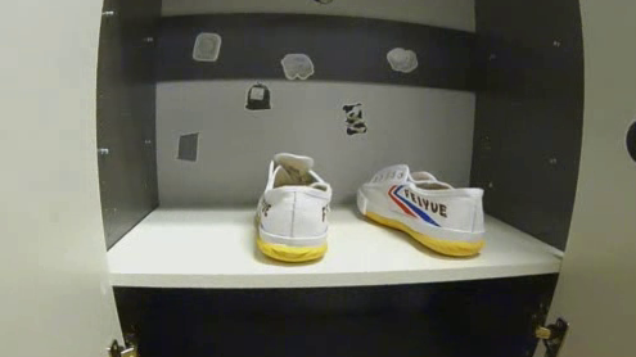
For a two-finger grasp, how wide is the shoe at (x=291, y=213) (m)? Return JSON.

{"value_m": 0.067}

